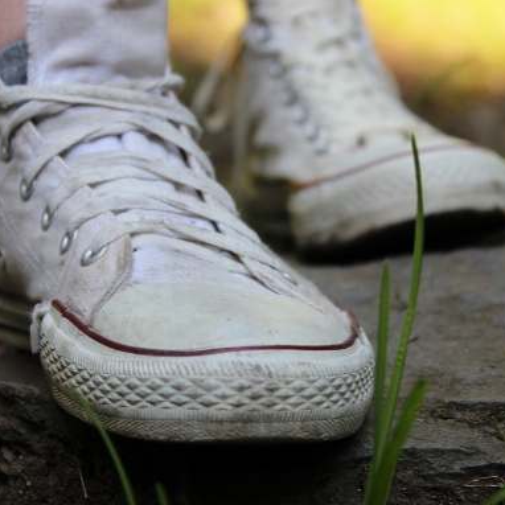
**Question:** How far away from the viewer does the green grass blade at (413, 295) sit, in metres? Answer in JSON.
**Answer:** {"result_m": 0.404}

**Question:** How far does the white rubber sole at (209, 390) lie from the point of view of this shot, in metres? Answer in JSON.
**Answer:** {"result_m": 0.395}

